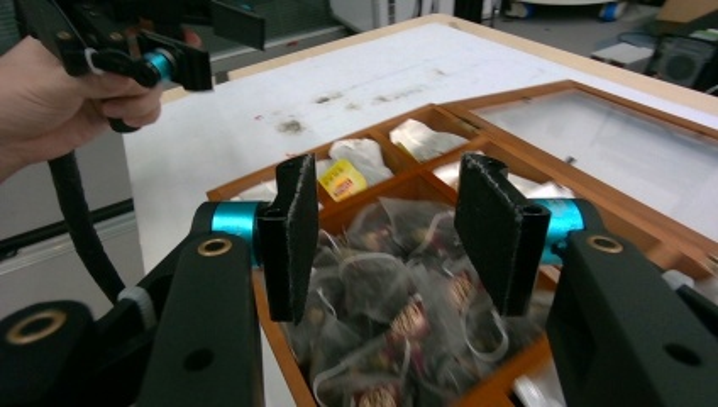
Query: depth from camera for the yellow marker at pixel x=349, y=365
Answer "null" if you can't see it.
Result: null
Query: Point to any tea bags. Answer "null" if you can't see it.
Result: x=385, y=312
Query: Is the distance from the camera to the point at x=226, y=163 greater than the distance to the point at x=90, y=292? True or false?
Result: False.
